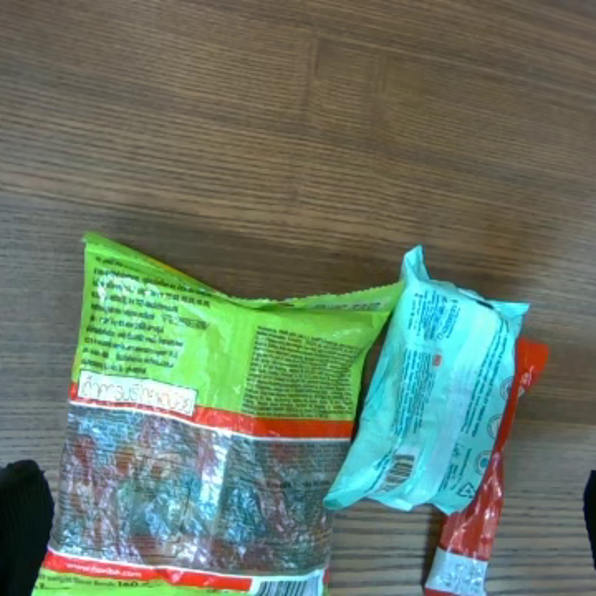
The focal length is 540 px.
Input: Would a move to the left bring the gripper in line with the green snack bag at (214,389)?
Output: Yes.
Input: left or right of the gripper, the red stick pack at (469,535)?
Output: Right, judging by the image.
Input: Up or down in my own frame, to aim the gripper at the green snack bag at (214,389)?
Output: To aim directly at the green snack bag at (214,389), the end effector must shift, in its own frame, down.
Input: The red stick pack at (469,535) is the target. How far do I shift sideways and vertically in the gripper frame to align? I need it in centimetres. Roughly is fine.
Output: In the end effector's frame, pointing the fingers straight at the red stick pack at (469,535) calls for a shift of 8 centimetres to the right and 16 centimetres down.
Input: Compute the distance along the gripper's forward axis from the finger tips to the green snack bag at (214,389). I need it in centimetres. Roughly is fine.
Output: Close to 12 centimetres.
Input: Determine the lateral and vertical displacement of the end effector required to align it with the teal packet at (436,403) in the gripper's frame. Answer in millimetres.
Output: In gripper coordinates, pointing the fingers straight at the teal packet at (436,403) calls for a shift of 54 millimetres to the right and 81 millimetres down.
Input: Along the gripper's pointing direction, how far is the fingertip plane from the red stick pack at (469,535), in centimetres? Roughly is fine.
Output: The red stick pack at (469,535) is 13 centimetres ahead.
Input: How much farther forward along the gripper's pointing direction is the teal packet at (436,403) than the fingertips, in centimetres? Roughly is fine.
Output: 13 centimetres or so.
